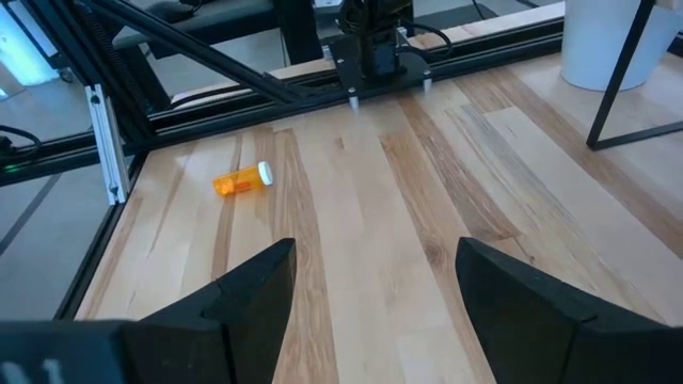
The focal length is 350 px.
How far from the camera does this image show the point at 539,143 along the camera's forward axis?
374 millimetres

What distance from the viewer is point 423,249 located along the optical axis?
0.303m

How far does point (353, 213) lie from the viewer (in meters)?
0.347

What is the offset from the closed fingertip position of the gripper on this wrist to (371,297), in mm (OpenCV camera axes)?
(10, 65, 169)

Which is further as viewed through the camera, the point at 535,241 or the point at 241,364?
the point at 535,241

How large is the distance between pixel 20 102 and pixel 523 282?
4070 millimetres

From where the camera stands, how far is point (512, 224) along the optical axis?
0.304 m

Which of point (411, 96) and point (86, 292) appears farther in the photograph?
point (411, 96)

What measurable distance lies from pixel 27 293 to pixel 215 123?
0.287m

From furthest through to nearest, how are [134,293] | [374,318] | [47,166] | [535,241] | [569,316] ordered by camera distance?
[47,166] > [134,293] > [535,241] > [374,318] > [569,316]

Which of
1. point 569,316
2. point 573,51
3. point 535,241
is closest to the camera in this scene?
point 569,316

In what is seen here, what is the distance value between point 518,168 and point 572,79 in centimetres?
18.5

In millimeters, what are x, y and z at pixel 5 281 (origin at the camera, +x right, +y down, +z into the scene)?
(-362, 93, 366)

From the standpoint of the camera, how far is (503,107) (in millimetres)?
433

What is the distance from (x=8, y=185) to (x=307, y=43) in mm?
640

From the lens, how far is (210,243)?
0.353 m

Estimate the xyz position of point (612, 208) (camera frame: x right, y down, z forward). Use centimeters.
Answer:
(23.1, 1.3, 29.8)

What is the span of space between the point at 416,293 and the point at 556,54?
44.2cm

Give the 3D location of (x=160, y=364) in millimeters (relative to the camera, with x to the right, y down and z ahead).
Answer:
(-22, 20, 41)

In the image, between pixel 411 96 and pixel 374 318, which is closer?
pixel 374 318

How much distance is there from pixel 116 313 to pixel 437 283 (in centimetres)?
28.6

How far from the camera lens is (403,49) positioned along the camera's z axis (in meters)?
0.508

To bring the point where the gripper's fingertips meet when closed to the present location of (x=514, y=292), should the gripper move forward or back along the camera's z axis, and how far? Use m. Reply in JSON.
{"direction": "back", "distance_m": 0.034}

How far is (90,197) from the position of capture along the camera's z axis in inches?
17.59

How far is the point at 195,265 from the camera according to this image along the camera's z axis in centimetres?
33.5

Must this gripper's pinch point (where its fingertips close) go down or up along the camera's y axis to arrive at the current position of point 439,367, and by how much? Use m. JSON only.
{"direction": "down", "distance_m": 0.099}

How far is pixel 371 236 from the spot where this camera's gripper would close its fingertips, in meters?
0.215
